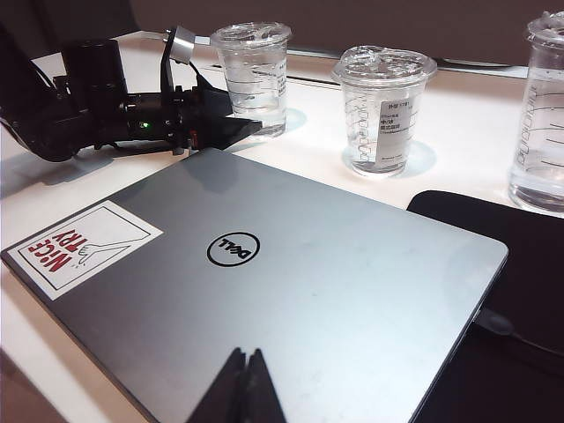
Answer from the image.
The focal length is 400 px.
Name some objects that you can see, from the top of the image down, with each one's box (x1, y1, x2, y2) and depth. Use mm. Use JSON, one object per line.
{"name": "clear plastic cup", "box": [509, 11, 564, 216], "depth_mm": 331}
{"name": "clear plastic cup", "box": [211, 22, 292, 137], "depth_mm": 443}
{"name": "clear plastic cup", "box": [332, 46, 436, 174], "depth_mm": 349}
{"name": "silver Dell laptop", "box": [2, 150, 508, 423], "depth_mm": 245}
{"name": "black mat", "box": [408, 191, 564, 423], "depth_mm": 219}

